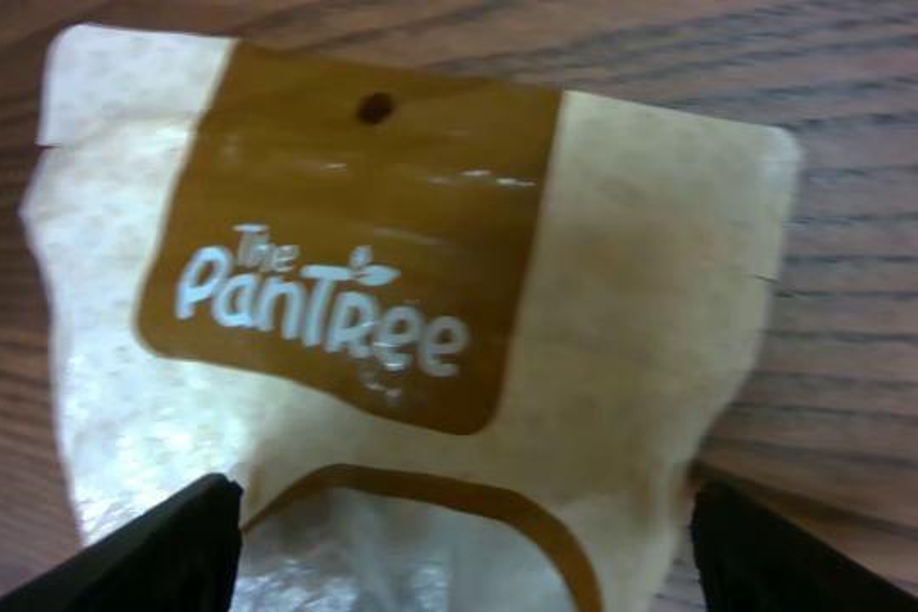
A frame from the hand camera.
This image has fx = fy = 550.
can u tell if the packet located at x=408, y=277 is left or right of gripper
Left

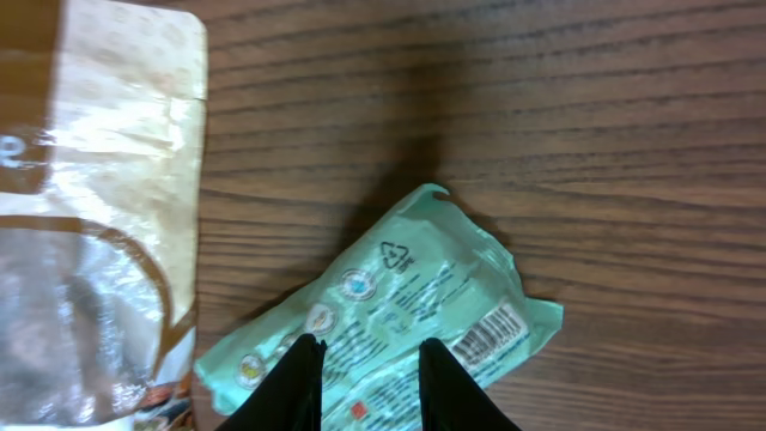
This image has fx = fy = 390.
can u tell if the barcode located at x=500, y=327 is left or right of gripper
Right

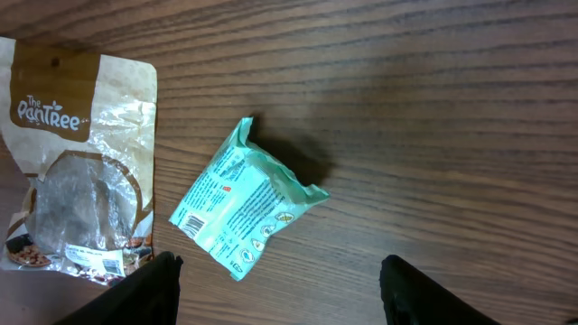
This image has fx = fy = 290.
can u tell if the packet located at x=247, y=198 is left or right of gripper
Left

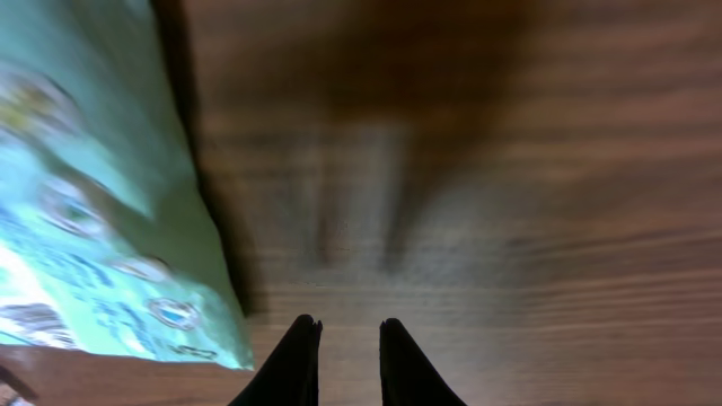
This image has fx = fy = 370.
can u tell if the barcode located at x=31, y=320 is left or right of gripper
Left

